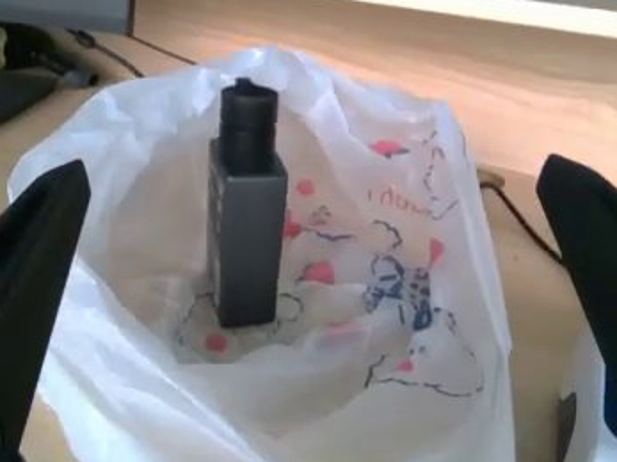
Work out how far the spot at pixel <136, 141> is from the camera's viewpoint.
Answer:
around 28.9 centimetres
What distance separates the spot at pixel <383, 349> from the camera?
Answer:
around 33.0 centimetres
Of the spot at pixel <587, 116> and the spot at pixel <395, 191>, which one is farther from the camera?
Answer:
the spot at pixel <587, 116>
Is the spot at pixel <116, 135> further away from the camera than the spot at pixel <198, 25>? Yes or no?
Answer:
no
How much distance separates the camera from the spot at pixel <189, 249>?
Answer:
around 41.0 centimetres
